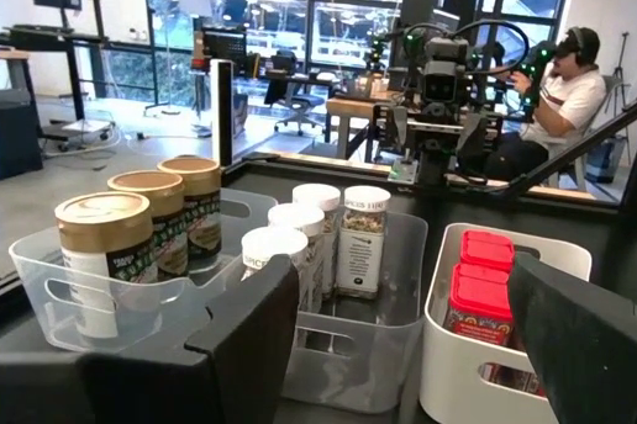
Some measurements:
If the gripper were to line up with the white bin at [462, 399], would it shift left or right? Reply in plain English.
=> The answer is right.
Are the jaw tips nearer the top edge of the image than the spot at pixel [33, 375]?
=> Yep.
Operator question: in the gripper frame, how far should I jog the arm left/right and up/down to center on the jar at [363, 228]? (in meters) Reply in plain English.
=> Shift 0.013 m left and 0.097 m down.
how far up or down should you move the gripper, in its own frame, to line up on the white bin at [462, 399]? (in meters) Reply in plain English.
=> You'd move 0.162 m down.
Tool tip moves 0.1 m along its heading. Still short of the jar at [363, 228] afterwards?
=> Yep
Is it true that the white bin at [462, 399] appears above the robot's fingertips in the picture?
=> Nope.
